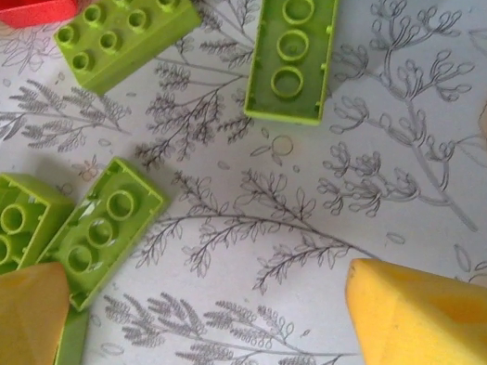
Working up from the photo's lower edge, would the lime-green lego seen at (288, 82) be met later than the lime-green brick seen at (26, 211)?
A: no
B: yes
=> B
From the camera's view, is the claim 'the lime-green lego seen at (288, 82) is not right of the lime-green brick seen at (26, 211)' mistaken?
A: yes
B: no
=> A
Starting above the lime-green brick seen at (26, 211), does the gripper need to move left in the image to reach the lime-green lego seen at (288, 82)?
A: yes
B: no
=> B
